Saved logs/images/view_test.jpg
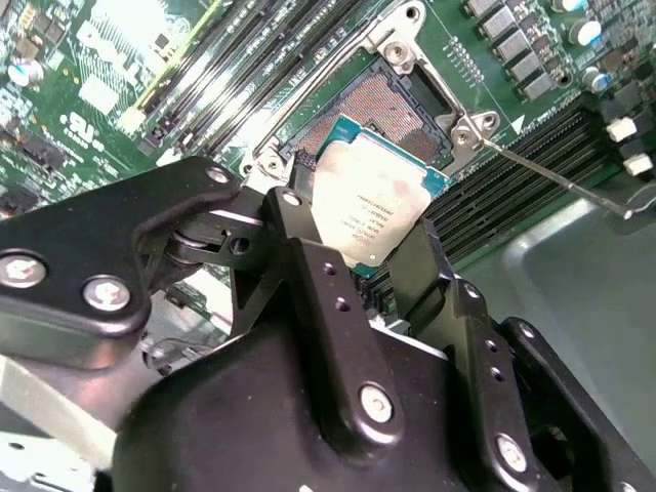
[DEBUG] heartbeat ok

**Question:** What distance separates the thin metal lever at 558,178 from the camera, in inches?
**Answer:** Relative to the camera, the thin metal lever at 558,178 sits at a depth of 5.4 inches.

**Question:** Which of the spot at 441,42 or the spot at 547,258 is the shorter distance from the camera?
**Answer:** In this photo, of the spot at 441,42 and the spot at 547,258, the one closer to the camera is the spot at 441,42.

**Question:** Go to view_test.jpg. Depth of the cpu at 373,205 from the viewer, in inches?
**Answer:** The cpu at 373,205 sits 5.8 inches from the camera.

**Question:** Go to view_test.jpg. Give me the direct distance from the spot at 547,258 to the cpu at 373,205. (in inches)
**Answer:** The vector from the spot at 547,258 to the cpu at 373,205 has a length of 4.1 inches.

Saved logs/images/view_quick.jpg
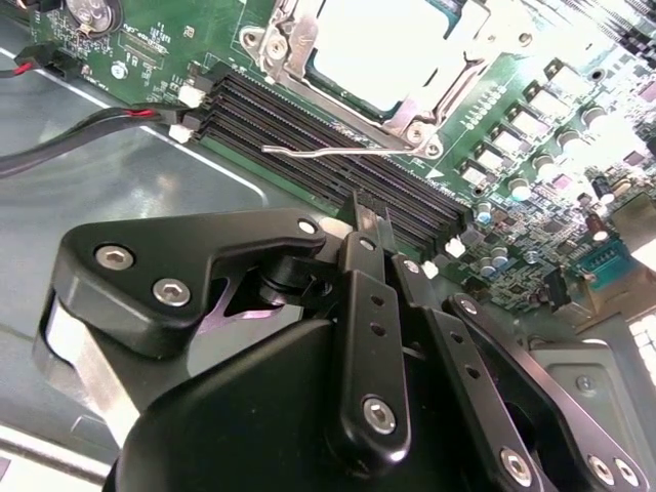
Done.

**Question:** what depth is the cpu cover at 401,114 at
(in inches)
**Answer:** The range from the camera to the cpu cover at 401,114 is 6.8 inches.

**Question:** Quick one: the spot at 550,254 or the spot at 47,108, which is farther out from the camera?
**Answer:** Depth comparison of the spot at 47,108 and the spot at 550,254: the farther is the spot at 550,254.

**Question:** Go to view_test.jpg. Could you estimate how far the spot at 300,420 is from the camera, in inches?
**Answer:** The camera is separated from the spot at 300,420 by 2.4 inches.

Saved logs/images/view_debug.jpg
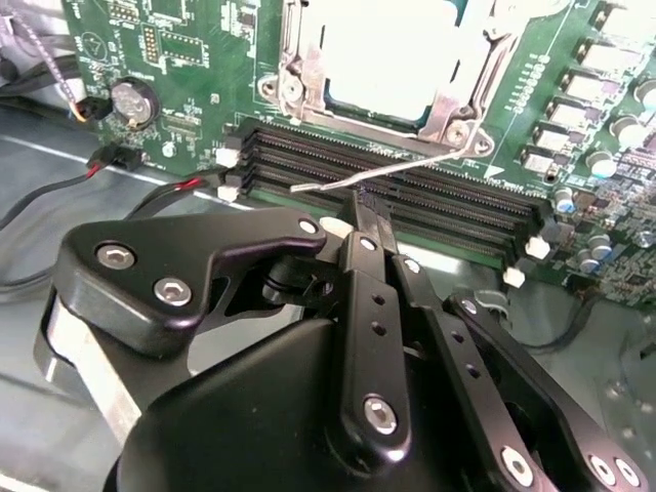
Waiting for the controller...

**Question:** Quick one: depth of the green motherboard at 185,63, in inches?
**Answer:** The range from the camera to the green motherboard at 185,63 is 7.0 inches.

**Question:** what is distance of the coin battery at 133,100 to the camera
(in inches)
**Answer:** The coin battery at 133,100 has a depth from the camera of 7.5 inches.

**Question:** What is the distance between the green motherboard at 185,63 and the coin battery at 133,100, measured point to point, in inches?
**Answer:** The segment joining the green motherboard at 185,63 and the coin battery at 133,100 has a length of 1.3 inches.

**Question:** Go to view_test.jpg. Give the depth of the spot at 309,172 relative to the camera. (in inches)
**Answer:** The distance between the lens and the spot at 309,172 is 5.4 inches.

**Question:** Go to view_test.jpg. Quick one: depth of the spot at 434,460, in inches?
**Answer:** Seen from the camera, the spot at 434,460 lies at a depth of 2.6 inches.

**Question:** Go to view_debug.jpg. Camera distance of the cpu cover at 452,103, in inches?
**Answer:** The picture puts the cpu cover at 452,103 at a depth of 6.0 inches.

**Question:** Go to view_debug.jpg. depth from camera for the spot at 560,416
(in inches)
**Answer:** The range from the camera to the spot at 560,416 is 3.4 inches.

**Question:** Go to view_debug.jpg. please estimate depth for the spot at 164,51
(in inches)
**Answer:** The camera depth at the spot at 164,51 is 6.9 inches.

